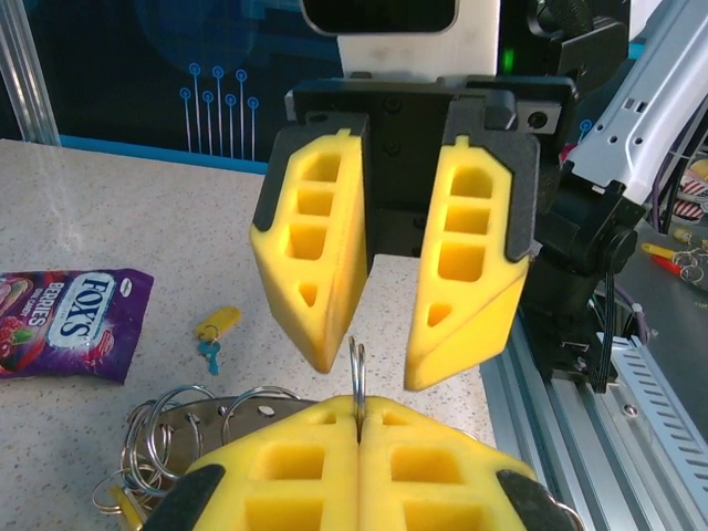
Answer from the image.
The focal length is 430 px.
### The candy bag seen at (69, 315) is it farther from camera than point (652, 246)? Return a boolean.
False

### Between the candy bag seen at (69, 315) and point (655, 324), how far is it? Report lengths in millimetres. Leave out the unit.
575

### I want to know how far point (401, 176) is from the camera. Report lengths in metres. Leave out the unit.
0.151

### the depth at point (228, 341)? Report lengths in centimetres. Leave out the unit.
37.7

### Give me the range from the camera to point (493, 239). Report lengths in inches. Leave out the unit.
4.1

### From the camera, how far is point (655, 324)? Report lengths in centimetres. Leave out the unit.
47.1

